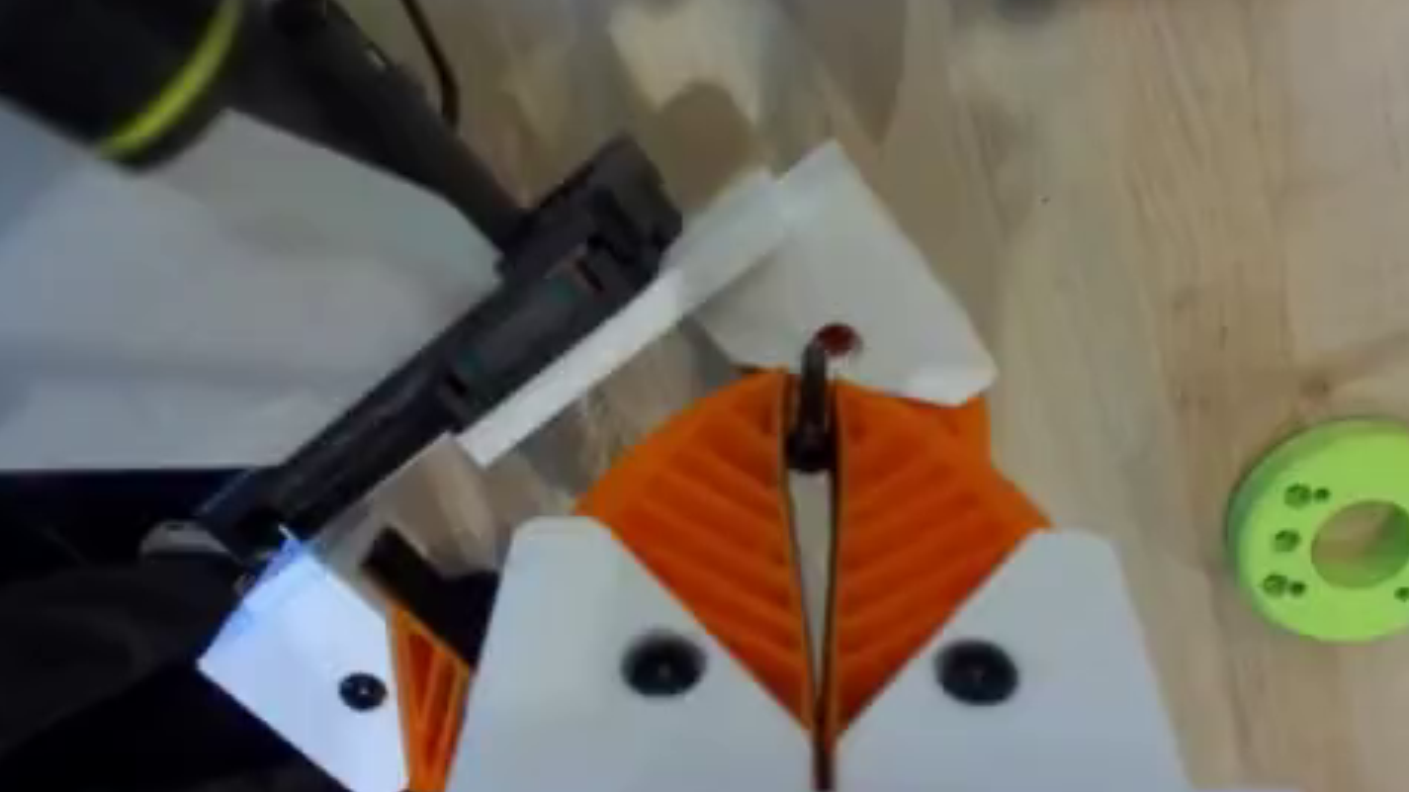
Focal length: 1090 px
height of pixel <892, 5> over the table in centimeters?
0.0 centimetres.
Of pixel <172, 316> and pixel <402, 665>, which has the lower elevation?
Pixel <402, 665>.
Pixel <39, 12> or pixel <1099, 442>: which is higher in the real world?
Pixel <39, 12>.
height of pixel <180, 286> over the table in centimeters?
24.1 centimetres.
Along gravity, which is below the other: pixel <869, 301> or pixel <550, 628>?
Pixel <869, 301>.
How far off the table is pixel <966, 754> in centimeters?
31.2 centimetres.
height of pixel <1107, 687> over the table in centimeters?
30.5 centimetres.
